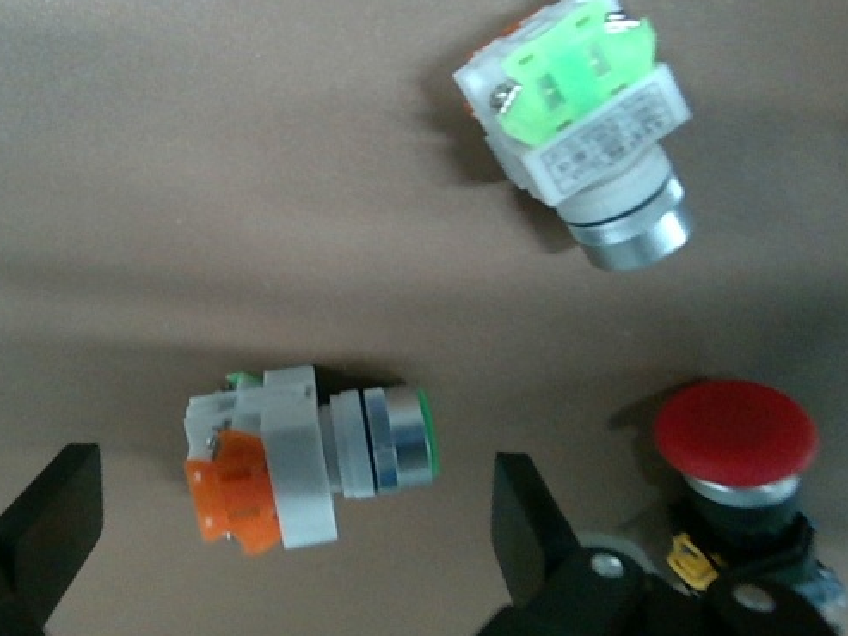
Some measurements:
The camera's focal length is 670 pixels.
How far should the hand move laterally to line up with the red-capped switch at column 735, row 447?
11.3 cm right
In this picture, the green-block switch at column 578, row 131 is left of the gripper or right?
Right
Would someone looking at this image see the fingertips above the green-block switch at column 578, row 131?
No
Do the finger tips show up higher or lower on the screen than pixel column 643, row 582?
Higher
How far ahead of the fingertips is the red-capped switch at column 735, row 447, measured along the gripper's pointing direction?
0.8 cm
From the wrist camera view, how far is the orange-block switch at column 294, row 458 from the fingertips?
1.1 cm
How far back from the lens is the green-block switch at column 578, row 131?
13.9 cm
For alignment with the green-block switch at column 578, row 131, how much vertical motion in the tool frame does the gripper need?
8.7 cm up
